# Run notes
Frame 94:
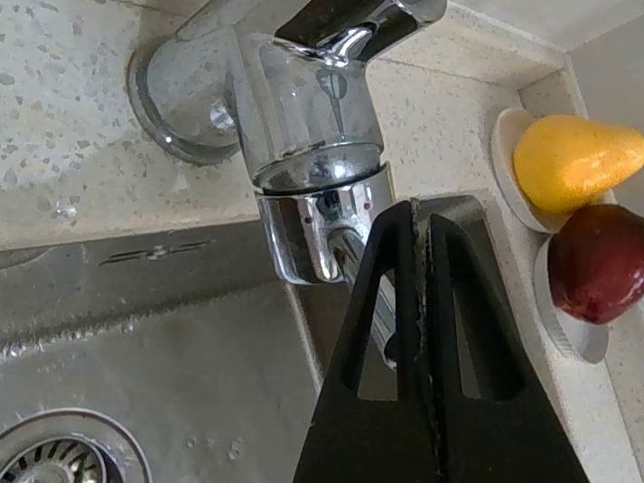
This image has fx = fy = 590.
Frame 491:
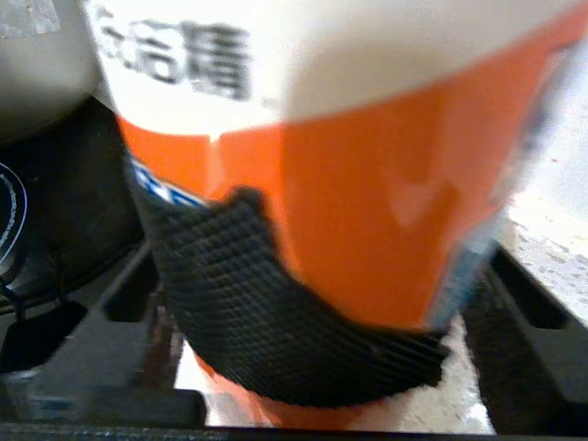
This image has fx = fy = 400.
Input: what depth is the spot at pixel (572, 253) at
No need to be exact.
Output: The spot at pixel (572, 253) sits about 7 in away.
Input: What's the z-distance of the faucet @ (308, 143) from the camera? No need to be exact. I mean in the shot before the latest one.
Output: Roughly 7 in from the viewpoint.
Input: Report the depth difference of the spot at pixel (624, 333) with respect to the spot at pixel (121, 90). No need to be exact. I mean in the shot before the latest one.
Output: Looks like 11 in.
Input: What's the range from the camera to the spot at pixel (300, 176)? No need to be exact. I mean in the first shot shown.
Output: Roughly 7 in from the viewpoint.
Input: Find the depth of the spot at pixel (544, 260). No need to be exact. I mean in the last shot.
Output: Its depth is about 7 in.
